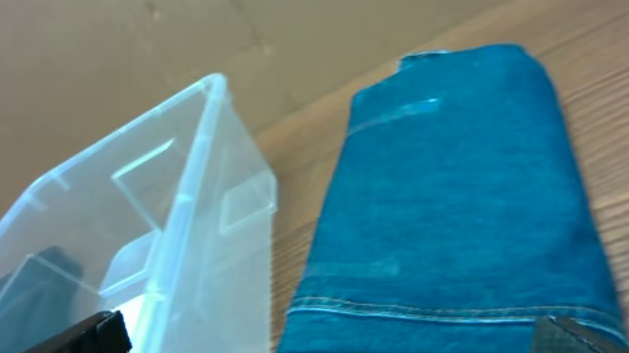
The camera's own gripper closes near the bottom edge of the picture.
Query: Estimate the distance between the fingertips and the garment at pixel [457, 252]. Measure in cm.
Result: 17.2
